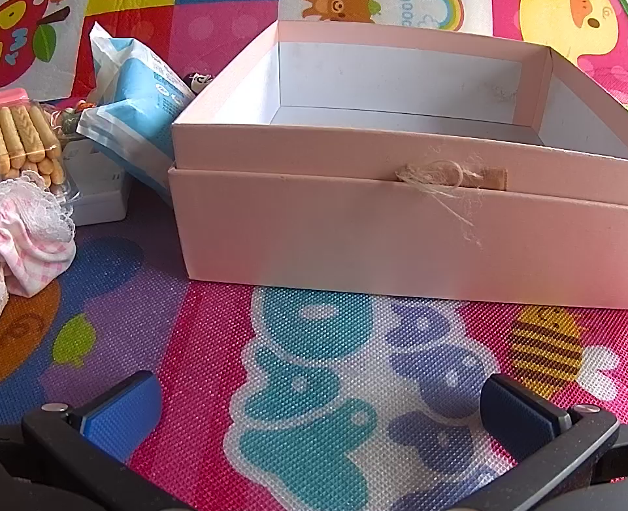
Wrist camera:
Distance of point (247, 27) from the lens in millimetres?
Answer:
Approximately 415 millimetres.
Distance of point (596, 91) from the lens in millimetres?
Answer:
Approximately 227 millimetres.
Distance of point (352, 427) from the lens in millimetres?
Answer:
Approximately 148 millimetres.
